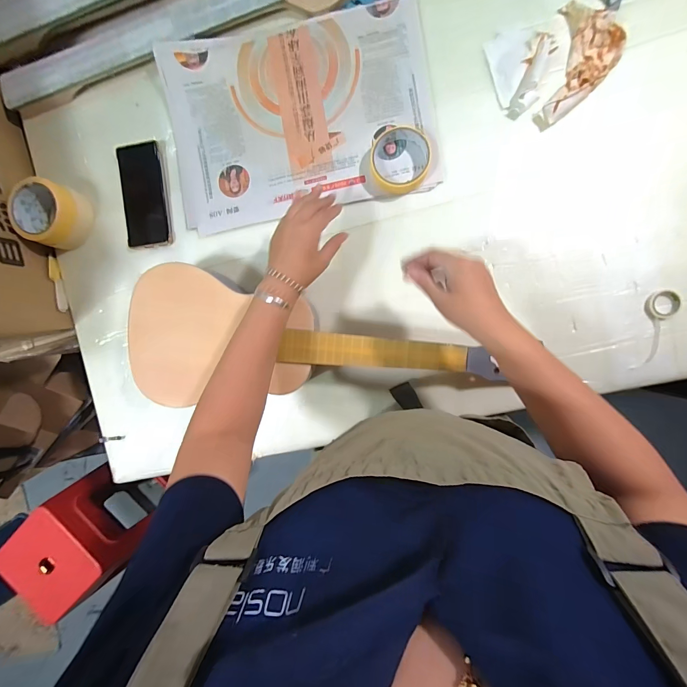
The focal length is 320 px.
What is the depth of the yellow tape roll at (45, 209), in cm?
51.5
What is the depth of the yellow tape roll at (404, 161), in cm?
46.5
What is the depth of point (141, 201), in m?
0.52
